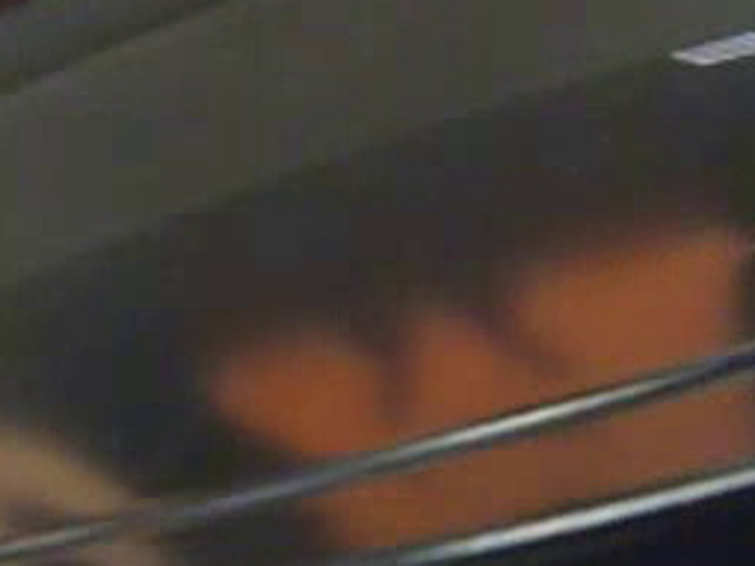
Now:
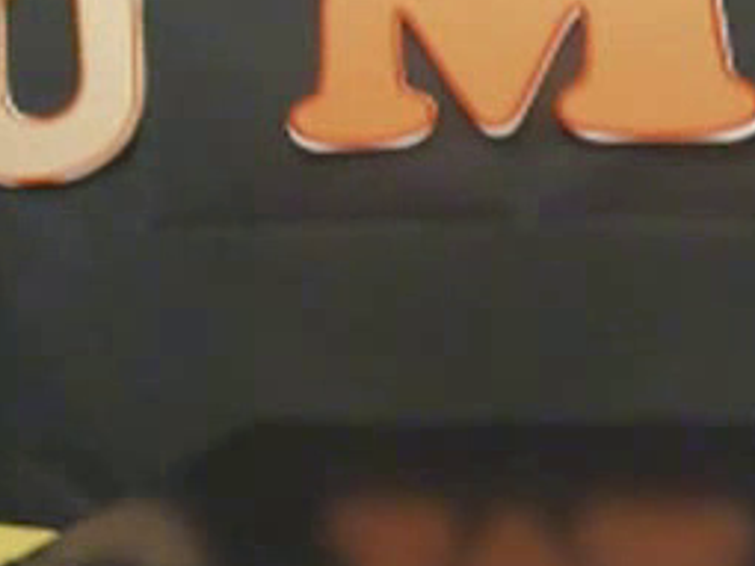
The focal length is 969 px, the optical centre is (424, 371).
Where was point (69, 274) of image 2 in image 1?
out of view
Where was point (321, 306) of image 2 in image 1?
[85, 169]
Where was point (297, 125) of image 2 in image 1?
out of view
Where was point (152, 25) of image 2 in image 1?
out of view
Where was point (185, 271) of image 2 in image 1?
out of view
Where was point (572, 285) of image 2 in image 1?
[358, 36]
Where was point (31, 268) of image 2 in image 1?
out of view
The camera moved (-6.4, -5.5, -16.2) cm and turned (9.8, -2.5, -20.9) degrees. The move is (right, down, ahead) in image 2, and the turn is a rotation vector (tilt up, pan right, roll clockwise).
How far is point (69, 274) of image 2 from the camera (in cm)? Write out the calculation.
Same point in image 1: out of view, so can't triangulate
Depth: about 87.3 cm
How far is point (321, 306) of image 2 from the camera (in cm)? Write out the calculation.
Same point in image 1: (85, 169)
Lens distortion: too large to triangulate
Depth: about 81.2 cm
